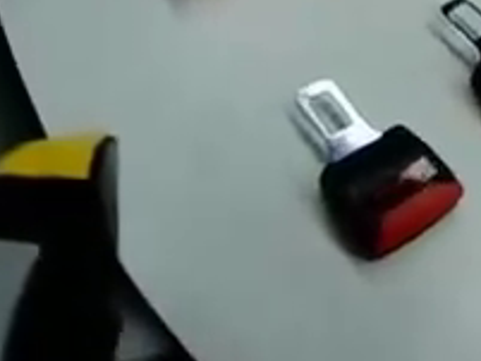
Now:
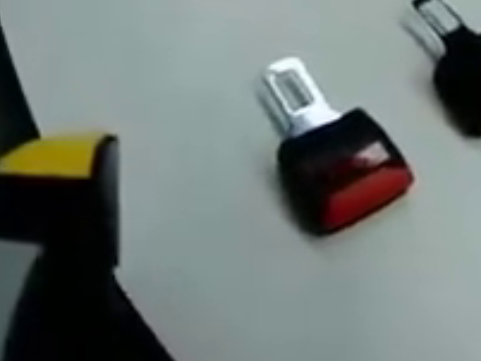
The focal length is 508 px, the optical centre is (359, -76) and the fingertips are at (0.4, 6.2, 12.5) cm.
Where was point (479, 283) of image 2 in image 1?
out of view
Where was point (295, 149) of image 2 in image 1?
[338, 173]
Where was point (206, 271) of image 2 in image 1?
[258, 307]
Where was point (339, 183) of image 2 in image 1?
[388, 204]
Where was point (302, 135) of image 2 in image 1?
[344, 158]
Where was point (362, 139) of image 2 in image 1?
[407, 157]
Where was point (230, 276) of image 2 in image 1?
[283, 310]
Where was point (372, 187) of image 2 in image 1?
[422, 205]
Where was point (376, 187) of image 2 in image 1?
[427, 204]
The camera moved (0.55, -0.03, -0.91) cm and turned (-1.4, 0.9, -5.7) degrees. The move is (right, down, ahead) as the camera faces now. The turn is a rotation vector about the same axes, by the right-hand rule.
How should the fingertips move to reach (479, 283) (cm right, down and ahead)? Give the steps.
Match in image 1: out of view, so can't triangulate
Depth ≈ 18.7 cm
Right of the camera ≈ 5.5 cm
Down from the camera ≈ 16.6 cm
Offset = (right, down, depth) - fingertips = (5.5, 16.6, 18.7) - (0.4, 6.2, 12.5) = (5.1, 10.4, 6.2) cm
Between the fingers? no
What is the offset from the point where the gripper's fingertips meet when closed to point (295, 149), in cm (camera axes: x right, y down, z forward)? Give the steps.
Match in image 1: (338, 173)
Lens distortion: too large to triangulate
Depth ≈ 20.6 cm
Right of the camera ≈ -2.8 cm
Down from the camera ≈ 9.9 cm
Offset = (right, down, depth) - fingertips = (-2.8, 9.9, 20.6) - (0.4, 6.2, 12.5) = (-3.2, 3.7, 8.1) cm
Between the fingers? no
